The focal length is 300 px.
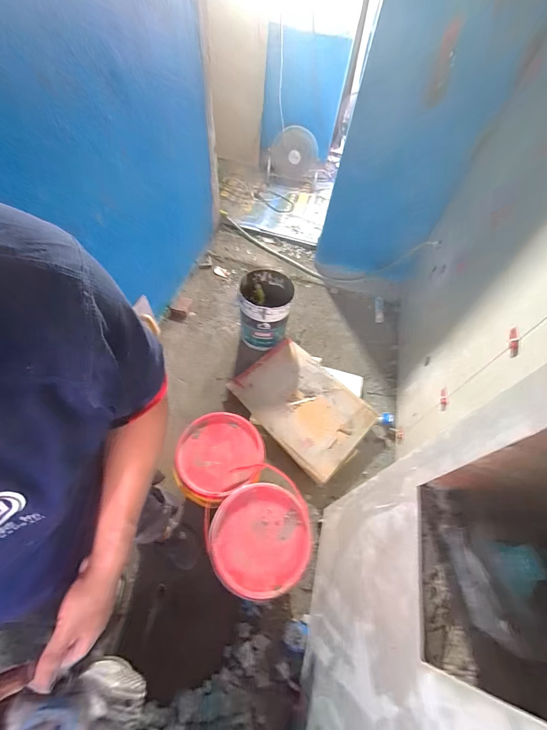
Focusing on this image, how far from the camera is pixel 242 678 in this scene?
1.016 metres

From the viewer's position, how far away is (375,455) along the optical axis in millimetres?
1470

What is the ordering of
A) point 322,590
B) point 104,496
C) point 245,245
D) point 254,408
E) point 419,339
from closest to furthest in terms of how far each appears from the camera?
point 104,496 < point 322,590 < point 254,408 < point 419,339 < point 245,245

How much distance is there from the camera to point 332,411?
1531 mm

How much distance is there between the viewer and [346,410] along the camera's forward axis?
154.0 cm

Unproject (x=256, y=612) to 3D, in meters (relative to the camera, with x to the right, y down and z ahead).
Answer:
(-0.061, 0.923, 1.134)

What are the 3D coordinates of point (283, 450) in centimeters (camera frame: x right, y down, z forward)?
(4.8, 40.3, 144.0)

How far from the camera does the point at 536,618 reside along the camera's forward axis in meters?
0.470

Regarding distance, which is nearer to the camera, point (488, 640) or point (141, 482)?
point (141, 482)

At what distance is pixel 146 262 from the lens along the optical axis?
1.963m

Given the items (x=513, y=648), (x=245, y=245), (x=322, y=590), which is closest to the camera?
(x=513, y=648)

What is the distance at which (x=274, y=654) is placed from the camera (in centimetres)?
104.8

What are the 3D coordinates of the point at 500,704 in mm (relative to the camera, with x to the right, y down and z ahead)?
(241, 359, 315)

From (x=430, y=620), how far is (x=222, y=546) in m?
0.598

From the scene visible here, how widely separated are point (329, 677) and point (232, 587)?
1.085ft

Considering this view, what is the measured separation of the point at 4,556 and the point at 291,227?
248.4cm

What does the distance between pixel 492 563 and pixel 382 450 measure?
1045 millimetres

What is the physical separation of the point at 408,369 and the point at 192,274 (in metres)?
1.505

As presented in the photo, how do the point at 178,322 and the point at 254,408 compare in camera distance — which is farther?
the point at 178,322

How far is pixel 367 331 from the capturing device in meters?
2.027

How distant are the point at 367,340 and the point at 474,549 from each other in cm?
161.2

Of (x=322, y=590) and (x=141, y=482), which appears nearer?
(x=141, y=482)

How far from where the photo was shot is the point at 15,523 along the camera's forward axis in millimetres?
229
